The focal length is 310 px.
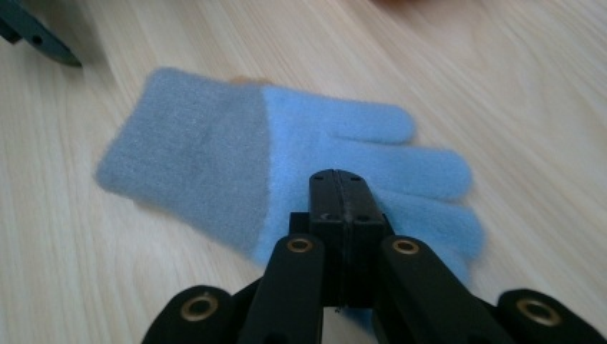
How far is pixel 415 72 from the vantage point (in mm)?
139

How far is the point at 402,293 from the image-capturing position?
0.06m

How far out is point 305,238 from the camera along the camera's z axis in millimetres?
71

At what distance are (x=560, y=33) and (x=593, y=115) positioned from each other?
1.72 inches

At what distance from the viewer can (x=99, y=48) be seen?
0.499ft

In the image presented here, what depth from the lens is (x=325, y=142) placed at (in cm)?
12.5

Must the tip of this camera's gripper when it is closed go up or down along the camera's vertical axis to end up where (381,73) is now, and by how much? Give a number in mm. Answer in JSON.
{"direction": "up", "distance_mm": 50}

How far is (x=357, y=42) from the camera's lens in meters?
0.15

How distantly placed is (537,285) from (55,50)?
0.21 metres

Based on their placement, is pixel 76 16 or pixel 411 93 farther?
pixel 76 16

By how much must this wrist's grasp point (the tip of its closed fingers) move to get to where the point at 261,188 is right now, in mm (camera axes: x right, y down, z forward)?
(-25, 0, 8)

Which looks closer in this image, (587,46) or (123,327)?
(123,327)

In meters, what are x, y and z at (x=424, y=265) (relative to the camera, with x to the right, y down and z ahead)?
(0.025, 0.019, 0.063)

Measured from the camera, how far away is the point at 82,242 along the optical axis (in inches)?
4.63

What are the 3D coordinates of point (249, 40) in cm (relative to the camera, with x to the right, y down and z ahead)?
(-2.6, -6.3, 14.9)

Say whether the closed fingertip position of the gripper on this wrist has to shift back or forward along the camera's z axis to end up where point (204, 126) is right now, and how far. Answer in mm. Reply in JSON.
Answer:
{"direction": "forward", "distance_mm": 20}

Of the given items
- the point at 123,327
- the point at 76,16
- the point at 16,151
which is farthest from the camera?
the point at 76,16

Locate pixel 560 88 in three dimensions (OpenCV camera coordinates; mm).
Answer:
(112, -36, 135)

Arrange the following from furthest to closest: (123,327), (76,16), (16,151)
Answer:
(76,16) > (16,151) > (123,327)

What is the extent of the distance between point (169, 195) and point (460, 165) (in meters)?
0.12

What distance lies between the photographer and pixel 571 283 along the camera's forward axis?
0.350 feet

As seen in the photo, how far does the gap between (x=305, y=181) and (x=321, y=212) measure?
0.03 meters

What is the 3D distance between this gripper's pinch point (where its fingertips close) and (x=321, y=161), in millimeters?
11

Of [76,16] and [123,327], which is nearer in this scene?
[123,327]

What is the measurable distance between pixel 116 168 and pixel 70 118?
1.43 inches

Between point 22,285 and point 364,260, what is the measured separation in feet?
0.41

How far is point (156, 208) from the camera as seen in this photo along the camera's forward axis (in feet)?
0.40
